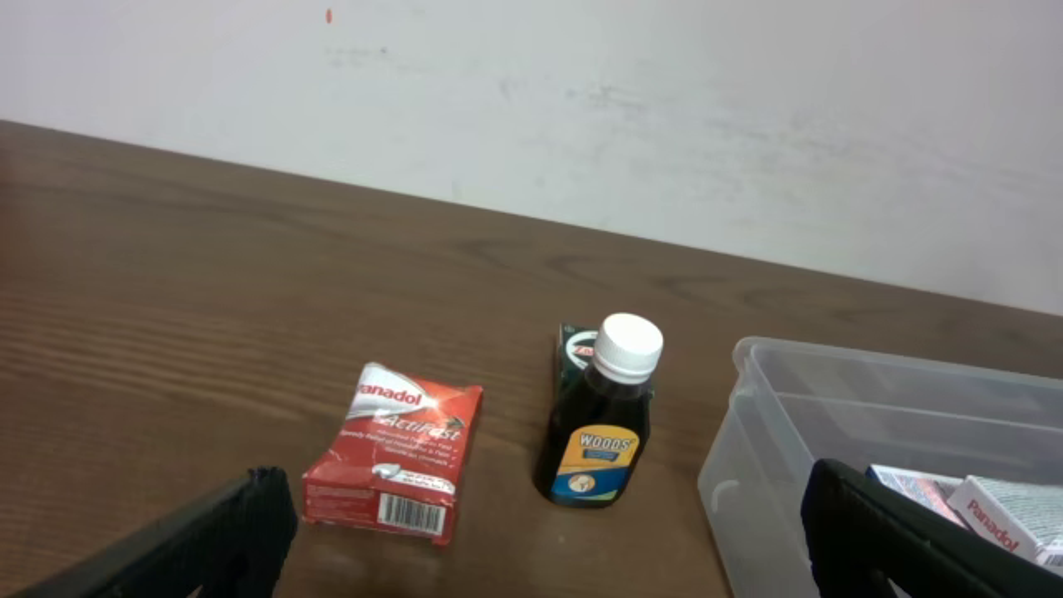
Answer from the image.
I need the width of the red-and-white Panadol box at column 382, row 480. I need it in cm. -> Maybe 6.1 cm.
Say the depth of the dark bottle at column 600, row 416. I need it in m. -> 0.258 m or so.
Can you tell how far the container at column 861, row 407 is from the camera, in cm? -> It's about 31.7 cm away.
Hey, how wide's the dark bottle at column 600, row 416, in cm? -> I'd put it at 4.8 cm.
